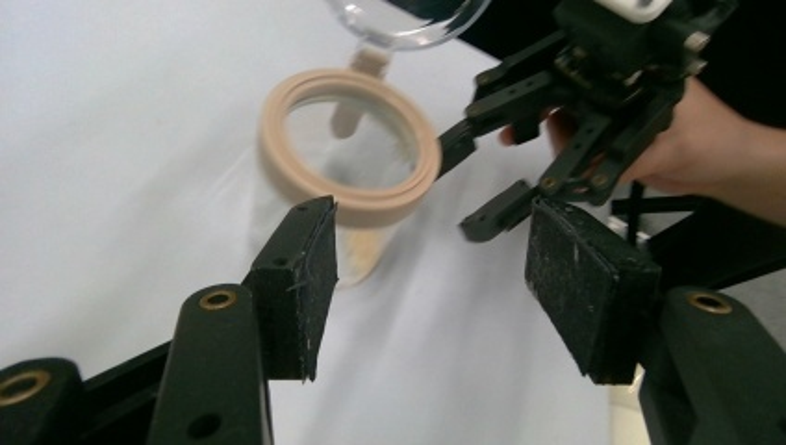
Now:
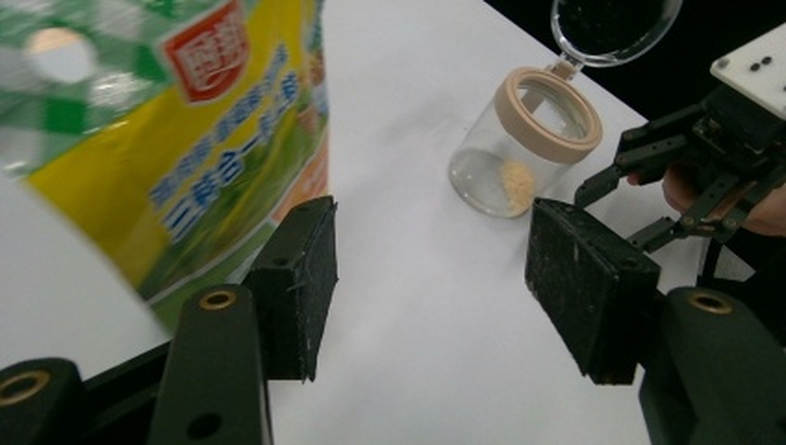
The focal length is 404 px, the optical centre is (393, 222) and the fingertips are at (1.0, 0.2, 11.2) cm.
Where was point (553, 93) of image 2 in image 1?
[368, 102]
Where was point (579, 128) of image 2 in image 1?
[410, 150]
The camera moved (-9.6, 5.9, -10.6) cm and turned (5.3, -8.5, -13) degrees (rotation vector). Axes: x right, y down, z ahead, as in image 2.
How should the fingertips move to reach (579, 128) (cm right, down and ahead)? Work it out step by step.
Match in image 1: (410, 150)
Lens distortion: small
Without the rotation = (410, 150) rotated by (-5.3, 8.5, 13) degrees = (482, 199)
Shift in x = 482 - 579 = -97 px
Pixels from centre = 482 - 393 = 89 px
Depth = (focal length * move right - pixels from centre * move ahead) / shift = (404 * (-9.6) - 89 * (-10.6)) / (-97) = (-3878.4 - (-943.4)) / (-97) = -2935 / (-97) = 30.3 cm
Right of the camera: about 14.1 cm
Down from the camera: about -7.1 cm
Offset = (right, down, depth) - fingertips = (14.1, -7.1, 30.3) - (1.0, 0.2, 11.2) = (13.1, -7.3, 19.1) cm
Between the fingers? no
